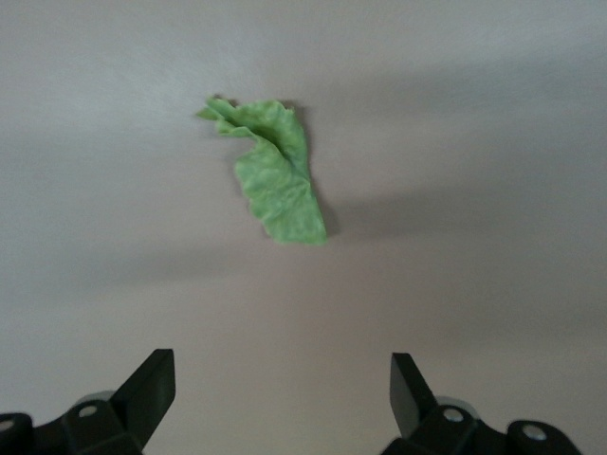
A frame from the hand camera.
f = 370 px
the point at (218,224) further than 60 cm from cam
No.

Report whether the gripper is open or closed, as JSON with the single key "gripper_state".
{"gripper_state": "open"}

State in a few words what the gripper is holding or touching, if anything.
Nothing

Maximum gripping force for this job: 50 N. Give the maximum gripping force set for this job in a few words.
50 N

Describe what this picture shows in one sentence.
A torn piece of green leaf, resembling lettuce, lies on a plain pale surface, with two black gripper fingers visible at the bottom edge.

